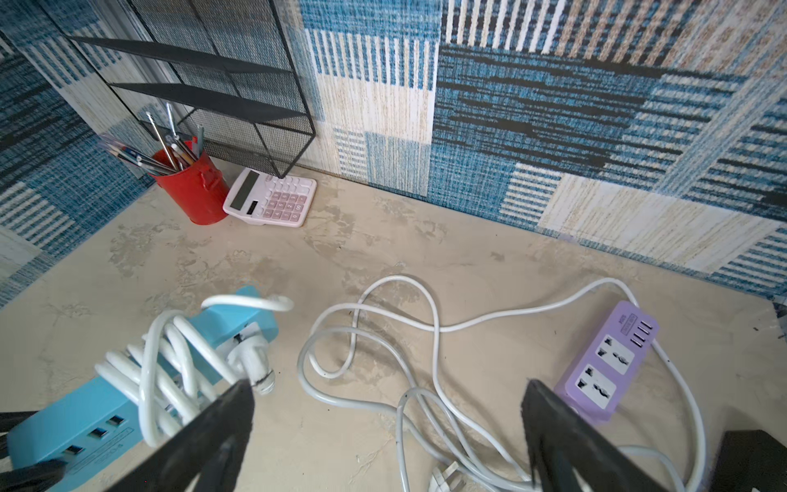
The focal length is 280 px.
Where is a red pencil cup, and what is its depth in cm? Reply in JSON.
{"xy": [198, 188], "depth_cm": 48.7}
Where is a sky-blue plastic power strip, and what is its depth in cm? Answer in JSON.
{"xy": [83, 431], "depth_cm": 16.9}
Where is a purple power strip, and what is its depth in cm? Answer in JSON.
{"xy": [597, 380], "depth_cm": 32.6}
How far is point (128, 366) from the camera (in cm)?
18.3
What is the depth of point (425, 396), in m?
0.350
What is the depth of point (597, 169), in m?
0.396
